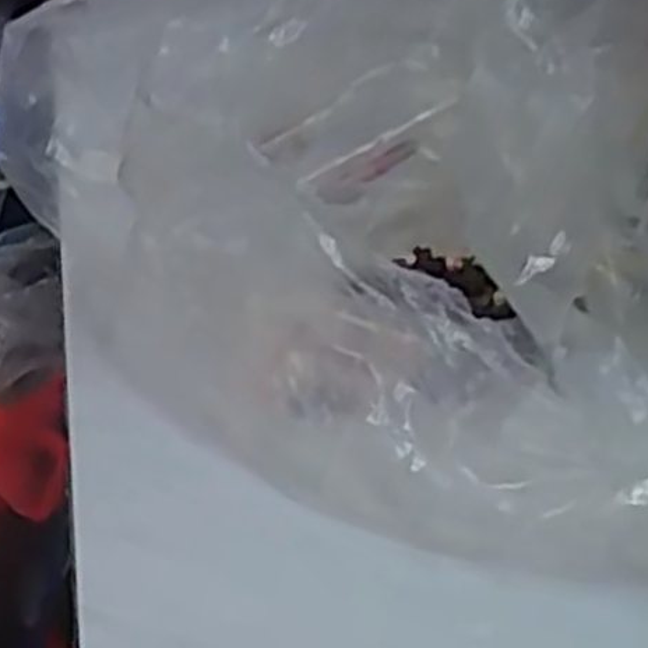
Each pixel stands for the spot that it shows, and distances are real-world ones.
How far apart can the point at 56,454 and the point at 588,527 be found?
0.34 metres

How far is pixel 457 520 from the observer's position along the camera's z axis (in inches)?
13.40

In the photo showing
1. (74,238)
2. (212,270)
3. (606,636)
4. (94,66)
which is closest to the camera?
(606,636)

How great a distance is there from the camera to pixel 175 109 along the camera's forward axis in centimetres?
39.5

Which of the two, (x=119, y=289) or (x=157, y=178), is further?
(x=119, y=289)

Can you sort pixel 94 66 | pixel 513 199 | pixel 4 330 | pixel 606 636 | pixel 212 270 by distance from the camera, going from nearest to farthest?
pixel 606 636 → pixel 212 270 → pixel 513 199 → pixel 94 66 → pixel 4 330

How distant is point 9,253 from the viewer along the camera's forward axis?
0.74 m

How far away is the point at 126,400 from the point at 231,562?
95mm

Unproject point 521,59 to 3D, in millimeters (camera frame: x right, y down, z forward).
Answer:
(71, -96, 441)

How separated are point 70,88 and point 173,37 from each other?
0.437 ft

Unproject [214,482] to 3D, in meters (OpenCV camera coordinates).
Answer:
(-0.035, 0.051, 0.361)

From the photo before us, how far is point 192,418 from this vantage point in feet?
1.28

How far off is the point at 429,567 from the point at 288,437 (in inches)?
2.48

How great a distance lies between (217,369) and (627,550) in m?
0.15

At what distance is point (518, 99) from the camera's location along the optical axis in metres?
0.44

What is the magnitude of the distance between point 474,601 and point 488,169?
180 mm

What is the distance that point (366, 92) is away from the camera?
1.587ft

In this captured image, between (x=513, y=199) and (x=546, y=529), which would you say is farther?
(x=513, y=199)

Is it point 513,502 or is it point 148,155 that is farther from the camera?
point 148,155

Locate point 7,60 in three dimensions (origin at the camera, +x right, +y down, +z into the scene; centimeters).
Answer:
(-14.5, -12.0, 51.5)

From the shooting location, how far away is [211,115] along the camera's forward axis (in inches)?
15.51

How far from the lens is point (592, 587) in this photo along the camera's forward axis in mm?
332

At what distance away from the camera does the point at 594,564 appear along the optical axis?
0.33 metres
